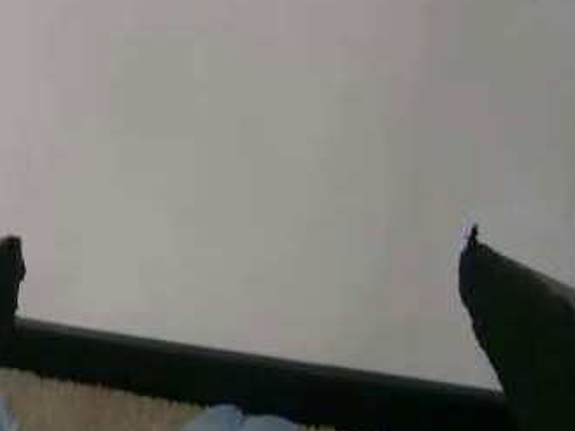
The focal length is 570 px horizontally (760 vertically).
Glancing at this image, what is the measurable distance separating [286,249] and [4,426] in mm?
298

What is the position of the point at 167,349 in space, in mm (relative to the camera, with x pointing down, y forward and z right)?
(98, 539, -116)

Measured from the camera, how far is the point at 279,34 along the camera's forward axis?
452mm

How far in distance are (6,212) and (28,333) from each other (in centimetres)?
10.0

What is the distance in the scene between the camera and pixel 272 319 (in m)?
0.52

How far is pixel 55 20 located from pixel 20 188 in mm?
131

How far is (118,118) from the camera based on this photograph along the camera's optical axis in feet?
1.60

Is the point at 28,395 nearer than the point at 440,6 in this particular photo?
No

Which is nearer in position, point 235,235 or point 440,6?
point 440,6

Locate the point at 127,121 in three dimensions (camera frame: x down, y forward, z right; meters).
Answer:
(-0.061, 0.486, -0.140)

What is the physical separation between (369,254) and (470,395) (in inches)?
4.95

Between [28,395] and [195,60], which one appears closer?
[195,60]

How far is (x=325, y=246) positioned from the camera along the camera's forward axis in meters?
0.49

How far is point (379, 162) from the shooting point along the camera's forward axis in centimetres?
46.9

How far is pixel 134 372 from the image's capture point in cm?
54.6

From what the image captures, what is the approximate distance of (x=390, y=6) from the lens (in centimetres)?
43.8

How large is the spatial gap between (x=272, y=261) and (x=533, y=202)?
203 millimetres

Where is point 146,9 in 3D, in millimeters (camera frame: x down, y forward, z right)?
(-125, 459, -115)

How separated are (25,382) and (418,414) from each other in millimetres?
387

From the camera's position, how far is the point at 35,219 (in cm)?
52.5

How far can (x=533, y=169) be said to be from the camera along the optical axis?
0.46 meters
